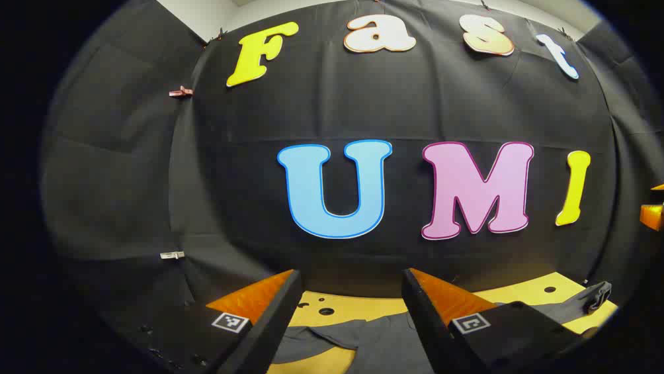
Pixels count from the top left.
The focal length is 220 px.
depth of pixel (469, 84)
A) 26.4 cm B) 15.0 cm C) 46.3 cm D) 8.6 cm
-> C
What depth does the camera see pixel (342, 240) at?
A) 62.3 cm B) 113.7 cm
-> A
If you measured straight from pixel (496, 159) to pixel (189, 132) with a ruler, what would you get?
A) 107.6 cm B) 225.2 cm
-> A
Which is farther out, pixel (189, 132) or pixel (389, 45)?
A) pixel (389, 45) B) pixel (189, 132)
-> B
